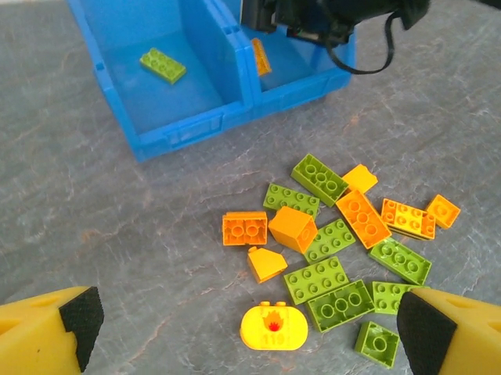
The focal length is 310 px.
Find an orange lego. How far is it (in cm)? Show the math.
Location: (355, 207)
Endpoints: (347, 195), (379, 242)
Size in the image = √((379 - 347)² + (242 - 195)²) = 57 px
Physical size ≈ 6.4 cm
Distance = focal length × physical size / size in the image = 310 × 6.4 / 57 = 34.8 cm
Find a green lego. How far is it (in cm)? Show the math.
Location: (314, 280)
Endpoints: (288, 291), (342, 268)
Size in the image = √((342 - 288)² + (291 - 268)²) = 59 px
Physical size ≈ 6.4 cm
Distance = focal length × physical size / size in the image = 310 × 6.4 / 59 = 33.6 cm
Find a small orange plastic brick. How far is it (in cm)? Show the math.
Location: (293, 228)
Endpoints: (273, 218), (314, 238)
Size in the image = √((314 - 273)² + (238 - 218)²) = 46 px
Physical size ≈ 5.0 cm
Distance = focal length × physical size / size in the image = 310 × 5.0 / 46 = 33.7 cm
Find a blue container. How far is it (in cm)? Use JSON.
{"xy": [220, 95], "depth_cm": 43.3}
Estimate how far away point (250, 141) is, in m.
0.415
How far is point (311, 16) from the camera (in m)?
0.300
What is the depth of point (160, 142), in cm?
35.0
